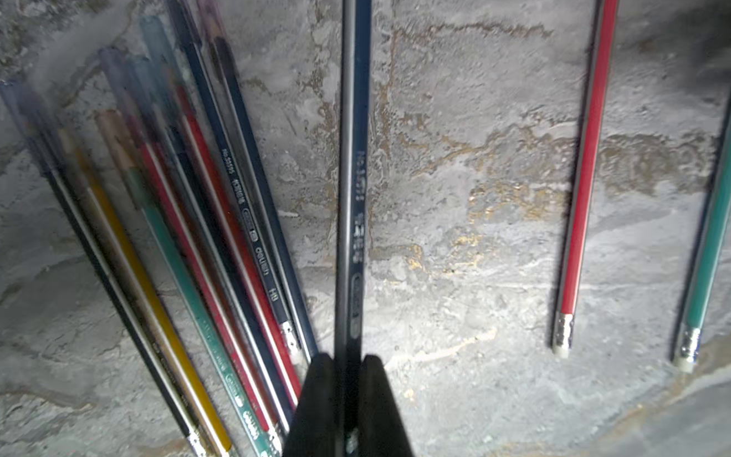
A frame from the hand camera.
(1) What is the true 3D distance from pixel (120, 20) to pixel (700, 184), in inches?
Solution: 11.3 in
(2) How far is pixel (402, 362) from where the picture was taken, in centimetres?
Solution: 18.7 cm
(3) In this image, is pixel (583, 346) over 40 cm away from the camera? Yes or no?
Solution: No
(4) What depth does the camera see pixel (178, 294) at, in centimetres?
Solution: 18.1 cm
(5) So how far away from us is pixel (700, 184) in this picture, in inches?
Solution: 7.0 in
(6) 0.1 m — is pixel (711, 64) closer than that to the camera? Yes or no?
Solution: No
